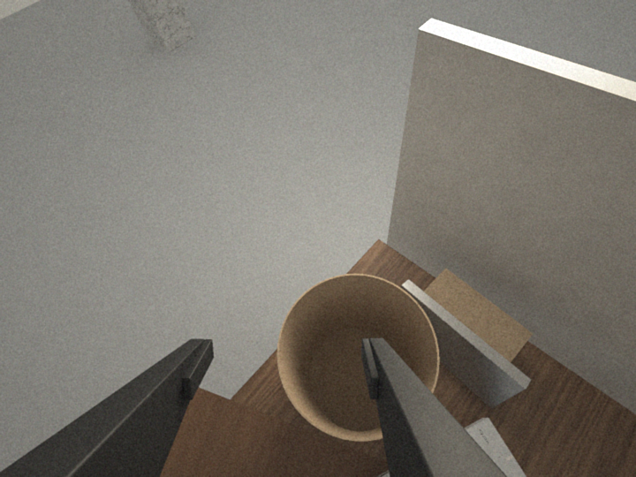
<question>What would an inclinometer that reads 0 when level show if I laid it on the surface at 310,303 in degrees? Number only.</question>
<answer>89</answer>
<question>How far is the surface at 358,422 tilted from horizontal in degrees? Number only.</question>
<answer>0</answer>
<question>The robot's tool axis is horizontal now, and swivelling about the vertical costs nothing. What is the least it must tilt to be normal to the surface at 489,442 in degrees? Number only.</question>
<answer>90</answer>
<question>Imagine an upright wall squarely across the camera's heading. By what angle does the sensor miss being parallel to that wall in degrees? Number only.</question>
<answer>59</answer>
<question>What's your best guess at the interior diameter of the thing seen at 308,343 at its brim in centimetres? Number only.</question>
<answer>13.7</answer>
